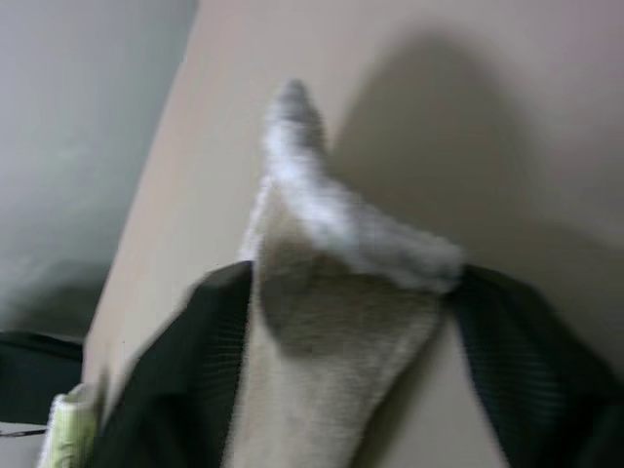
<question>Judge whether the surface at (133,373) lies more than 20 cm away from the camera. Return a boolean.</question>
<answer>false</answer>
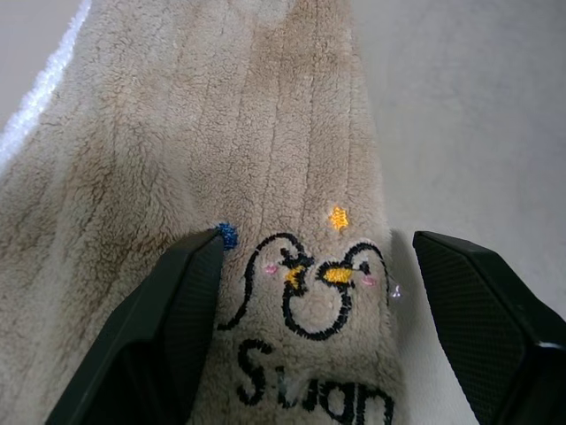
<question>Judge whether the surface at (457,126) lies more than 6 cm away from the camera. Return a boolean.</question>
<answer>true</answer>
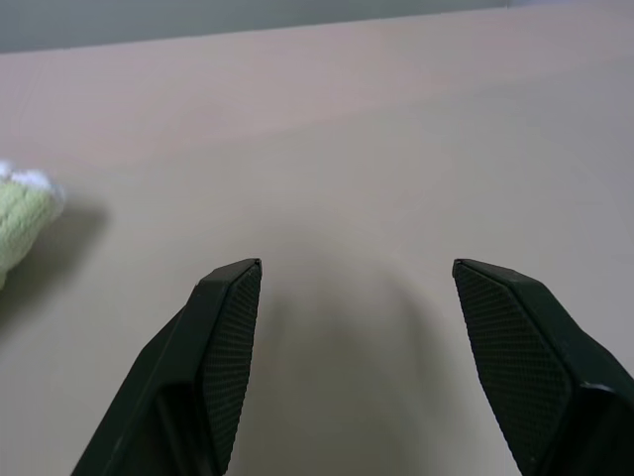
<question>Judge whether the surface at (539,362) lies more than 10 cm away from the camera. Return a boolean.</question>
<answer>false</answer>
